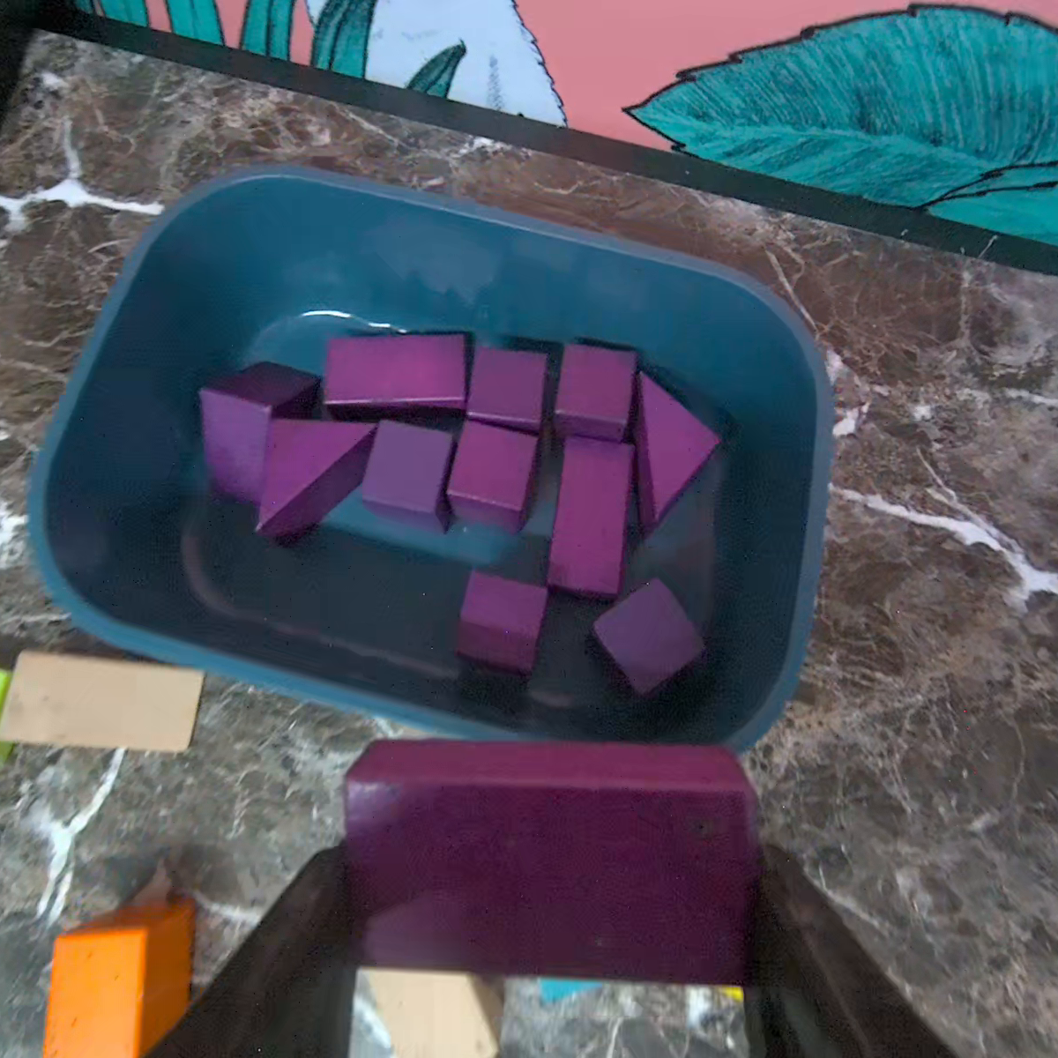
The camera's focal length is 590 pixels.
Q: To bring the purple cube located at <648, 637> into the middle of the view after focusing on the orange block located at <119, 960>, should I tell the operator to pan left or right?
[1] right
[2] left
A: [1] right
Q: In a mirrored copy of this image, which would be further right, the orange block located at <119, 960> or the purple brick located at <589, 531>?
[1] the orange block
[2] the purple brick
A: [1] the orange block
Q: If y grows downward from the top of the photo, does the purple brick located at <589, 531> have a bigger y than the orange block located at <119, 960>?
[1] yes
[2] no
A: [2] no
